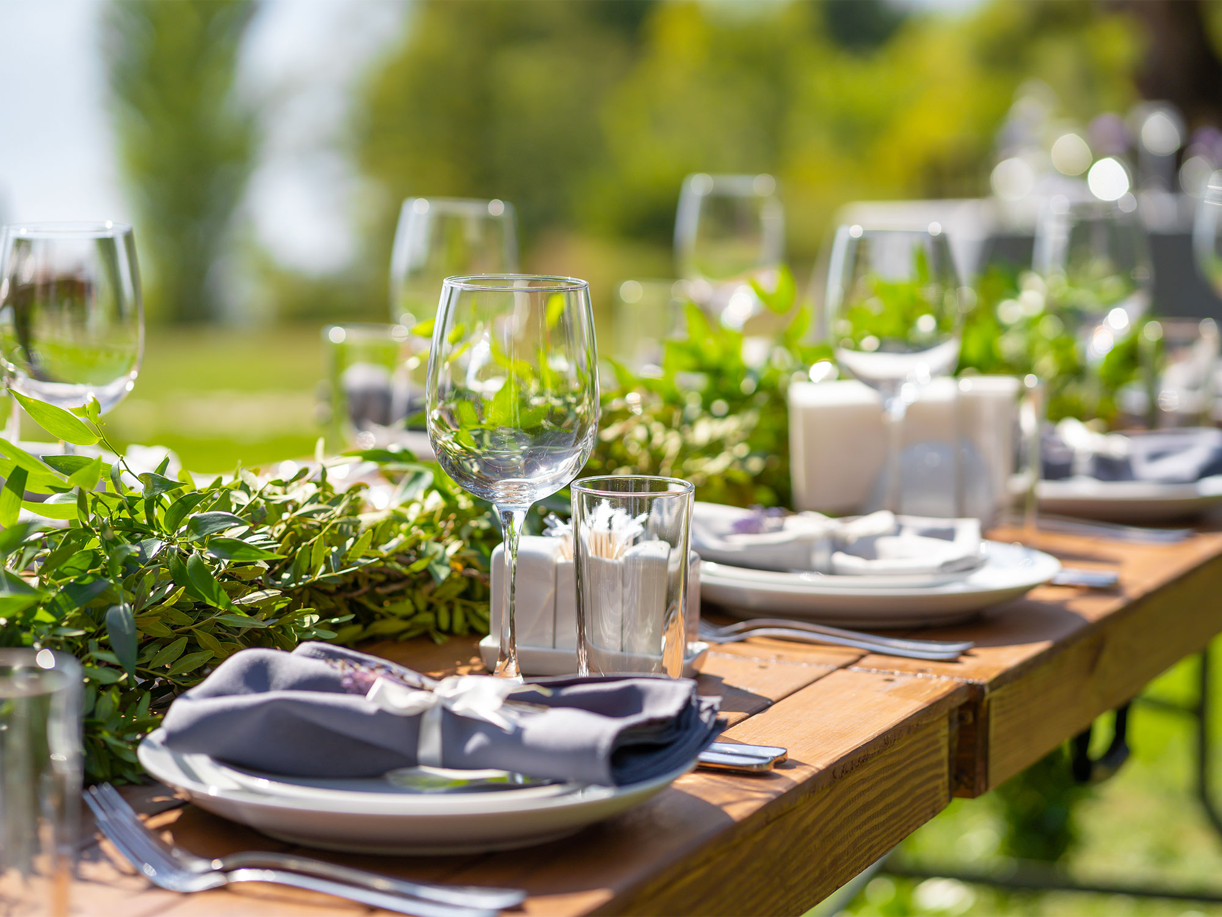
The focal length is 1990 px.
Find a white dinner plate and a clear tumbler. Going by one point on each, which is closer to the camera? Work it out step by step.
White dinner plate: pixel (391, 808), depth ~ 83.2 cm
Clear tumbler: pixel (630, 574), depth ~ 101.9 cm
Comparison: 83.2 < 101.9
Answer: white dinner plate
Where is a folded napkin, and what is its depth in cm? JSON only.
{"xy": [436, 721], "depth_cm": 88.8}
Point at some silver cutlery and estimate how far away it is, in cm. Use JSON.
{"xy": [832, 637], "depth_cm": 119.6}
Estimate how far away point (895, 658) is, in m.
1.163
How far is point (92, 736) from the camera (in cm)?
92.0
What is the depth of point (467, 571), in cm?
119.4
